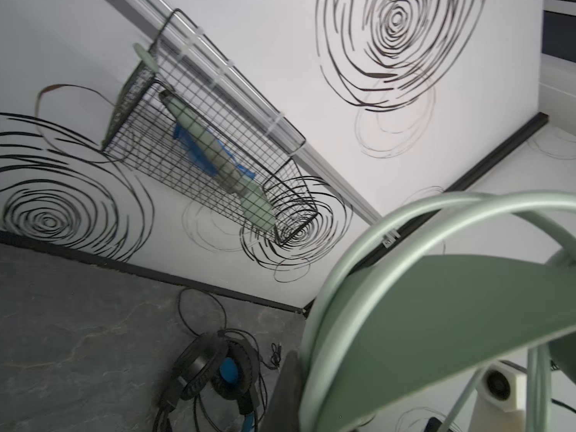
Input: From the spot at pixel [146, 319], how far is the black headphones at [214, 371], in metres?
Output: 0.17 metres
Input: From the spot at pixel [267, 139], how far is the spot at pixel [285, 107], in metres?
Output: 0.06 metres
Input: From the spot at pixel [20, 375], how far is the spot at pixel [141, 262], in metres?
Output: 0.27 metres
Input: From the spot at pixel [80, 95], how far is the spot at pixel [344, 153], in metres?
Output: 0.47 metres
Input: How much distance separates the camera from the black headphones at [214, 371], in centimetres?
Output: 45 centimetres
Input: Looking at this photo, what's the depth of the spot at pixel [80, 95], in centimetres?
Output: 40 centimetres
